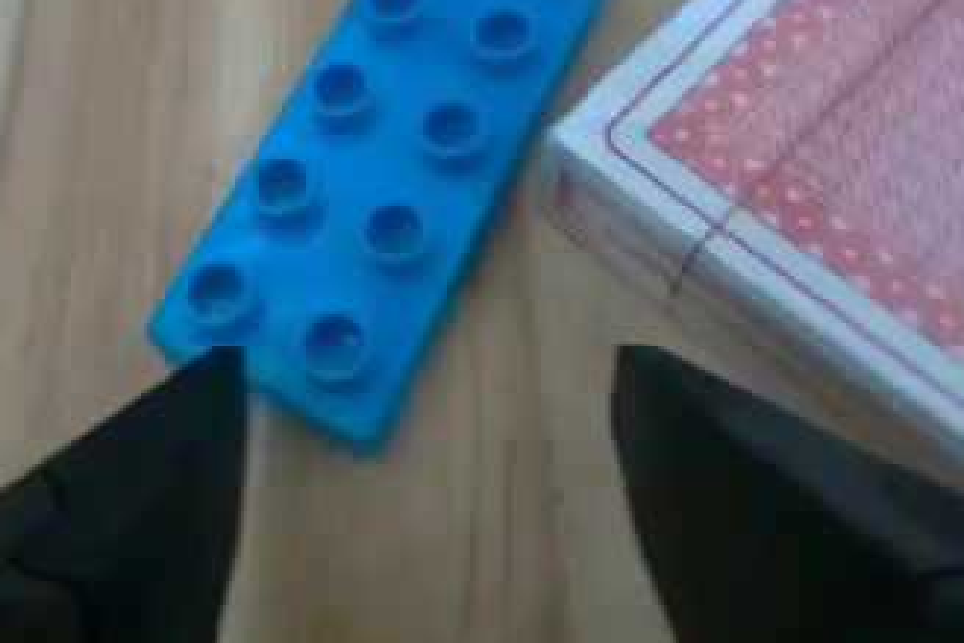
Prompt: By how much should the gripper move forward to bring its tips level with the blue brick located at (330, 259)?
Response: approximately 1.1cm

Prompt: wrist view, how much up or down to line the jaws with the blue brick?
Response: 1.2cm up

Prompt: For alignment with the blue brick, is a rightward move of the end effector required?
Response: no

